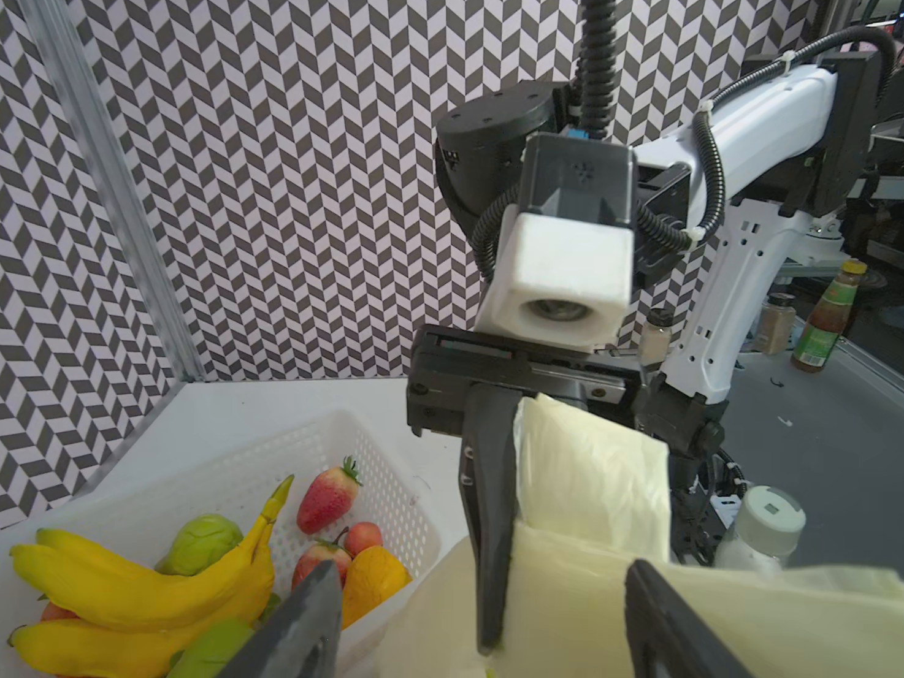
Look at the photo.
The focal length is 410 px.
Horizontally speaking, is the bananas between the strawberry @ (327, 496) and the right edge of the image? -> no
If a tool must reach the strawberry @ (327, 496) from the side facing the bananas, is that right or left, from the camera's view? -> left
